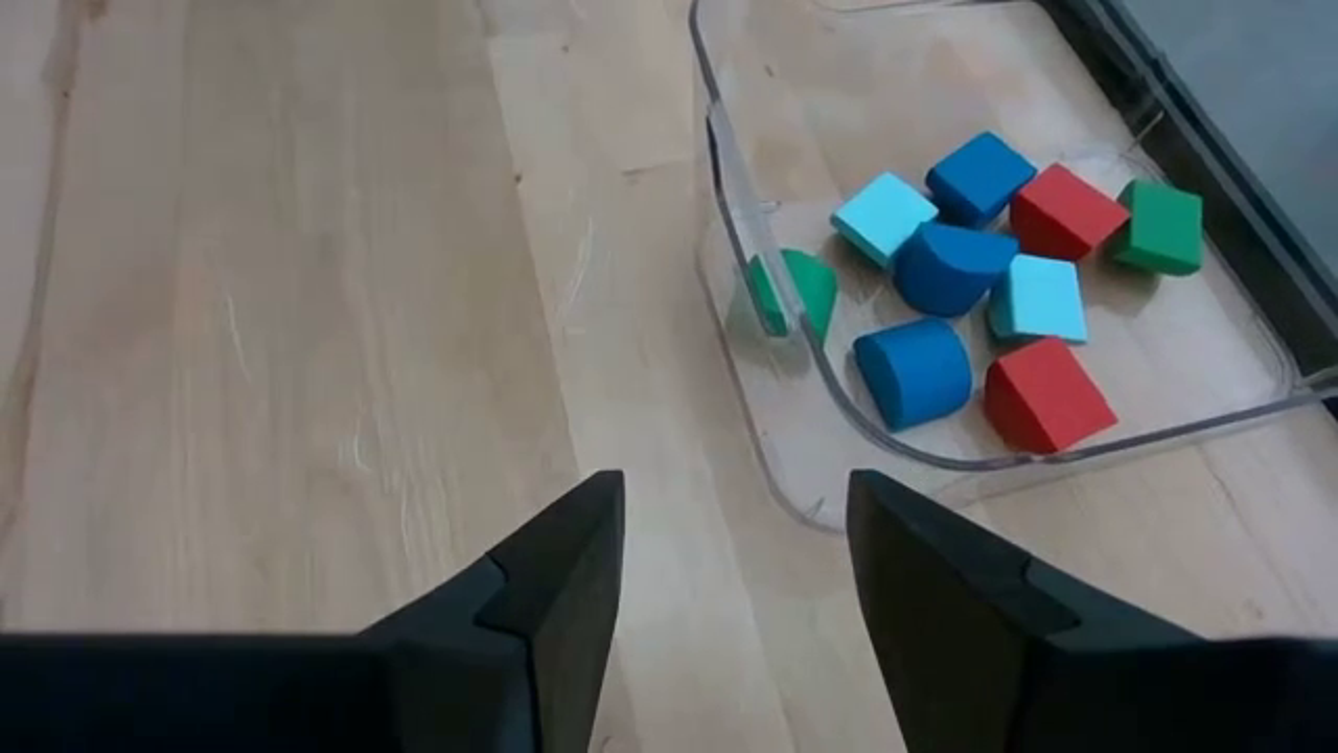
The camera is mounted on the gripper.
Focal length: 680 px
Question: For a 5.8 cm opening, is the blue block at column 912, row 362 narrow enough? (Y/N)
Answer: Y

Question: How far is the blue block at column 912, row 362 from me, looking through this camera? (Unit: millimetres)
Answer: 246 mm

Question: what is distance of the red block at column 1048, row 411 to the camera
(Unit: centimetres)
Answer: 23.9 cm

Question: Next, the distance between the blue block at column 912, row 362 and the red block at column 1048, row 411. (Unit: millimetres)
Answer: 50 mm

